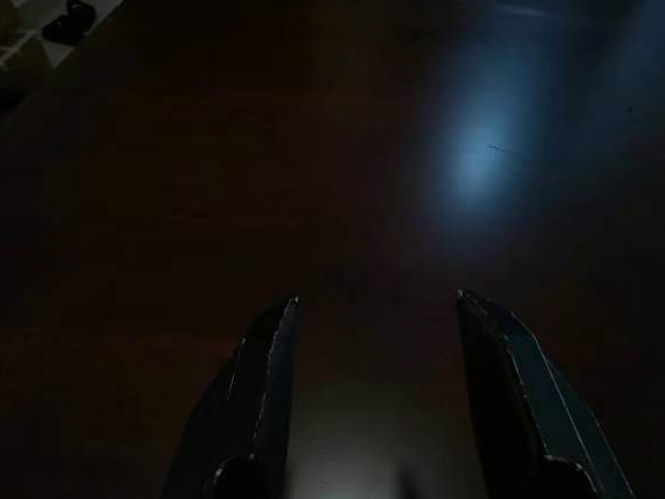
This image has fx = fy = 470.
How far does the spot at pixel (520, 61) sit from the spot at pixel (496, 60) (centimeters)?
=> Approximately 2.0 cm.
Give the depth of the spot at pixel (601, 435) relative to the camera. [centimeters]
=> Approximately 6.7 cm.
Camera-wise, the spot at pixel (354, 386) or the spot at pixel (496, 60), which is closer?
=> The spot at pixel (354, 386).
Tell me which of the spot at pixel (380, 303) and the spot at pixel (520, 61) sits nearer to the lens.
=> The spot at pixel (380, 303).
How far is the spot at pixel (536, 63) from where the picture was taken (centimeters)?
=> Approximately 37.8 cm.
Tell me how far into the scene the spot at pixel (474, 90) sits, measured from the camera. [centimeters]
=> Approximately 34.5 cm.
